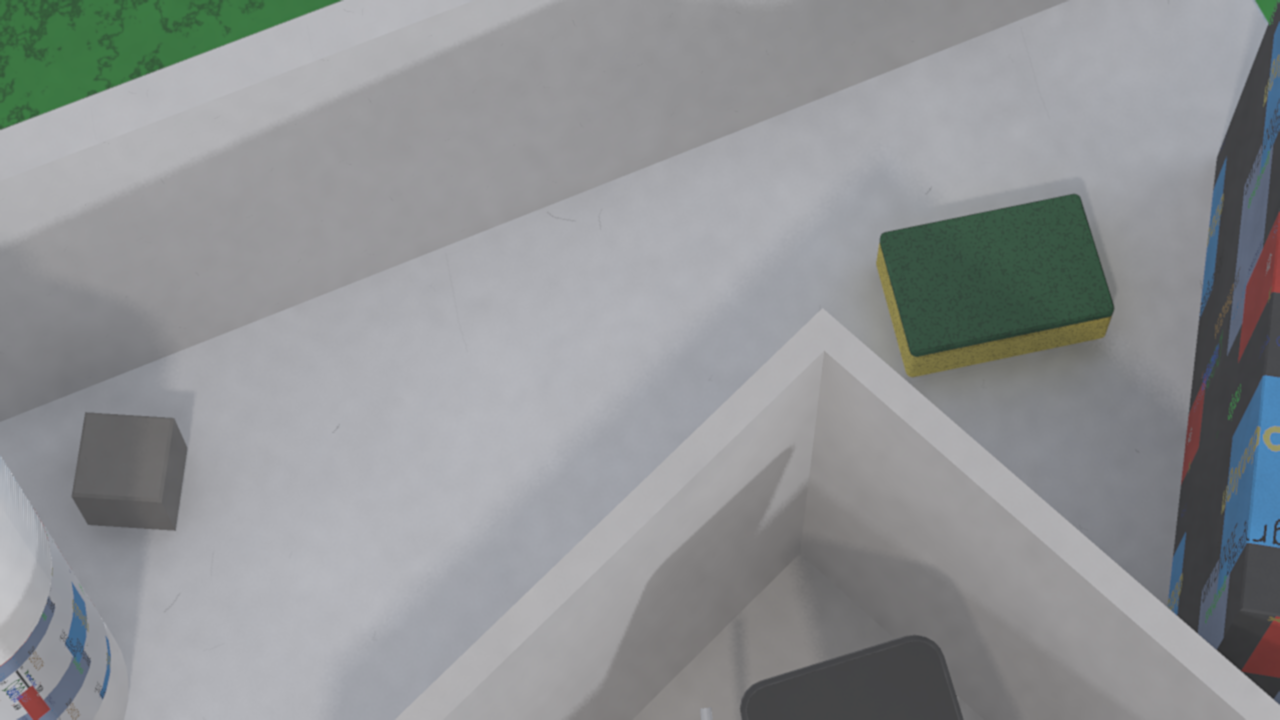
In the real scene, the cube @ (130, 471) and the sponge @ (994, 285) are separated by 37 cm, point to point.
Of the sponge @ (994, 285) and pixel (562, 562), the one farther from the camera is the sponge @ (994, 285).
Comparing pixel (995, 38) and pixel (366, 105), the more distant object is pixel (995, 38).
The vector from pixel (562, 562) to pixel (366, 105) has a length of 24 cm.
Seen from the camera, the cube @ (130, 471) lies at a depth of 116 cm.
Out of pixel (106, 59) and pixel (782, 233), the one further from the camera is pixel (106, 59).
